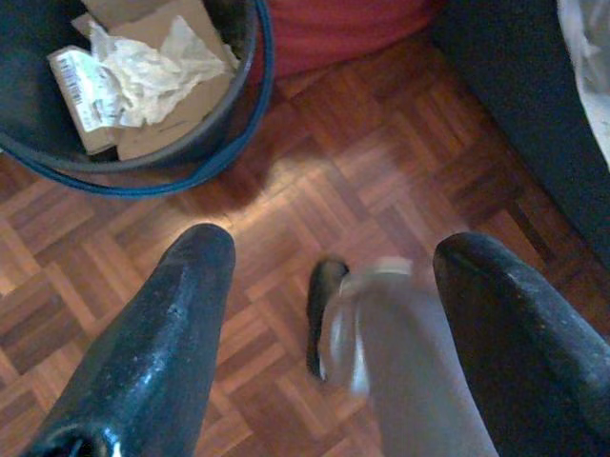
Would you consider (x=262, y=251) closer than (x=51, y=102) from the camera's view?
No

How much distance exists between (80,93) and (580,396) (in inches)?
21.71

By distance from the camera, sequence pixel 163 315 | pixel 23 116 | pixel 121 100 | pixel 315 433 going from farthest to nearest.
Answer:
pixel 315 433 > pixel 121 100 > pixel 23 116 > pixel 163 315

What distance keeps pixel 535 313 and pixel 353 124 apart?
0.61 meters

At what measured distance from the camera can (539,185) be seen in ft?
2.15

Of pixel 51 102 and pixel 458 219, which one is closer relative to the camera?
pixel 51 102

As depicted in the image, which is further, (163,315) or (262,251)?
(262,251)

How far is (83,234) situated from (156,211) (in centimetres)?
12.7

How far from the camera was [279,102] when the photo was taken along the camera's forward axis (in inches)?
25.23

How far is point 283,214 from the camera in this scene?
642mm

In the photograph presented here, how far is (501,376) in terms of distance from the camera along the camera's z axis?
71 millimetres

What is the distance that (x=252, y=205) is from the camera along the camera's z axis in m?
0.64

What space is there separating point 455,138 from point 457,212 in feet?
0.42

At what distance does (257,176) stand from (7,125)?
0.34 metres

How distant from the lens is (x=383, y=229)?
64.4cm

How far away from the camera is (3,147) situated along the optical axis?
1.301 feet

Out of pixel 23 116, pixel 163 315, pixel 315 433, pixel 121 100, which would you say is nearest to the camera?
pixel 163 315

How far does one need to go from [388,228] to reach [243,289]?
0.858 feet

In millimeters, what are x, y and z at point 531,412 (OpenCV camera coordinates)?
(38, 31, 63)

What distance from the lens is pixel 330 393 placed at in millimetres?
630

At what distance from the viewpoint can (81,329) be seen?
2.073 feet

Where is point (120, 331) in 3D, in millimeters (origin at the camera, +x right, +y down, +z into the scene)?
(-29, 16, 59)

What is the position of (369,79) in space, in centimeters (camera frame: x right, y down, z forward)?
(10.8, -25.3, 64.7)
